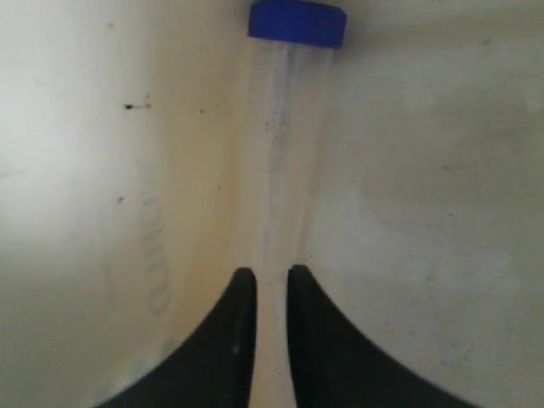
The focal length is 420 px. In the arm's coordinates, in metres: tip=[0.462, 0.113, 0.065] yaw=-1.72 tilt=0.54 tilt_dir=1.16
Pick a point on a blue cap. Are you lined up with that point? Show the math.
Blue cap: pixel (299, 21)
Spot straight below the gripper: (341, 237)
Gap right in the picture ≈ -0.011 m
Gap up in the picture ≈ 0.079 m
Picture right, in the arm's axes = (cos(yaw), sin(yaw)) = (cos(-1.72), sin(-1.72)) = (-0.149, -0.989)
Picture up, in the arm's axes = (-sin(yaw), cos(yaw)) = (0.989, -0.149)
Move = gap right × picture right + gap up × picture up = -0.011 × (-0.149, -0.989) + 0.079 × (0.989, -0.149) = (0.080, -0.001) m
Goal = tip + move = (0.462, 0.113) + (0.080, -0.001) = (0.542, 0.112) m
Distance to move = √(0.080² + (-0.001)²) = 0.080 m
Lined up (within 0.02 m)? 0.080 ≥ 0.02, so no
